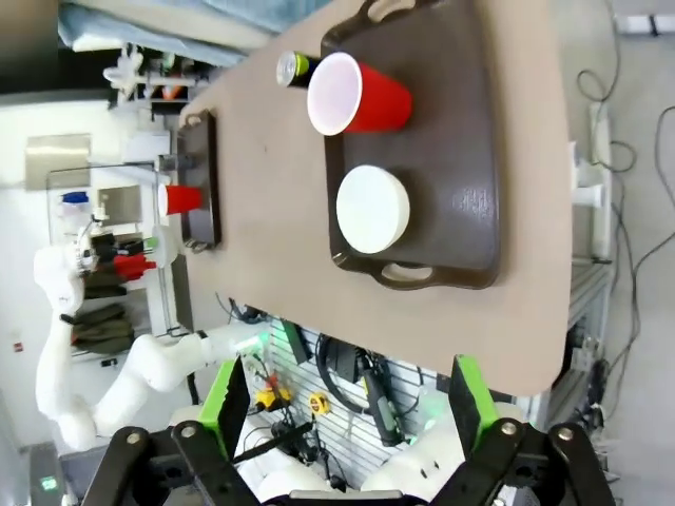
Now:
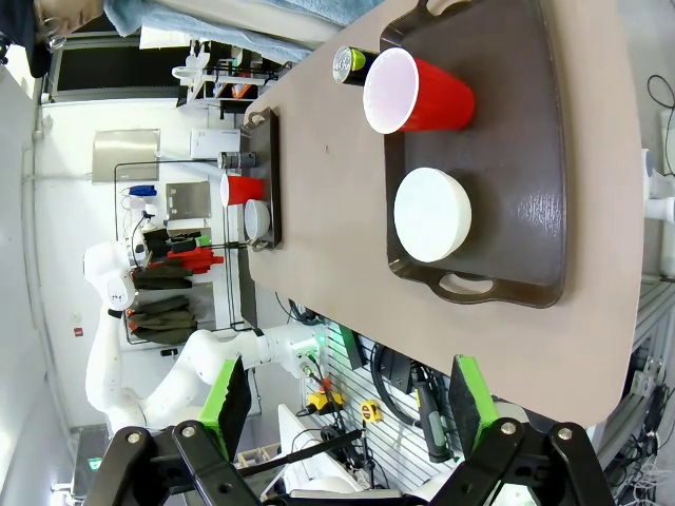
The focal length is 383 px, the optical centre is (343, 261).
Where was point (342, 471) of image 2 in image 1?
[297, 466]
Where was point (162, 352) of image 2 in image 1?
[102, 363]
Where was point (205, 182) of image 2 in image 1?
[136, 187]
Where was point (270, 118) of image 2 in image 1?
[207, 120]
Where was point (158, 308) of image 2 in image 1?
[96, 317]
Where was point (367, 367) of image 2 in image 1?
[312, 360]
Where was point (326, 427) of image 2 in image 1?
[276, 424]
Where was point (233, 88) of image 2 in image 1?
[164, 89]
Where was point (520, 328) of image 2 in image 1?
[460, 310]
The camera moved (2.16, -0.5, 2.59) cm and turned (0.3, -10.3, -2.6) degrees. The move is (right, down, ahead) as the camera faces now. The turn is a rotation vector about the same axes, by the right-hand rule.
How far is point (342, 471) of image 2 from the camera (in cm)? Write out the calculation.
Match in image 1: (297, 466)
Lens distortion: too large to triangulate
Estimated depth ≈ 97.2 cm
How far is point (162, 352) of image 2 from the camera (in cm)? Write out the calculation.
Match in image 1: (102, 363)
Lens distortion: too large to triangulate
Estimated depth ≈ 436.5 cm
